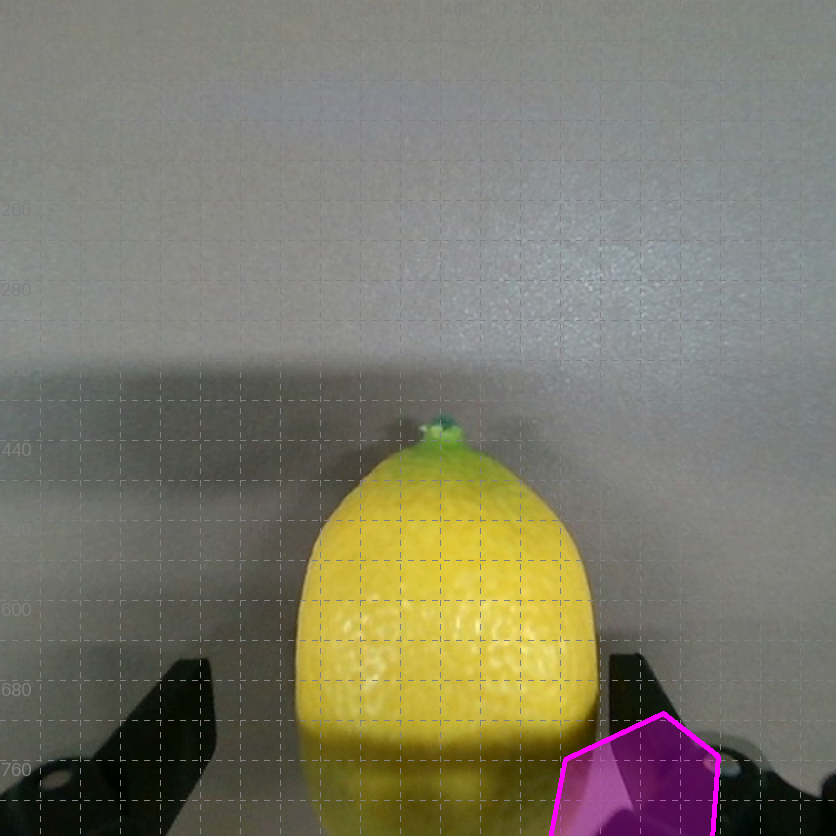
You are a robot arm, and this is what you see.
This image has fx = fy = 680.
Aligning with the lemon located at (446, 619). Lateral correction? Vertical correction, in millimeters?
9 right / 32 up
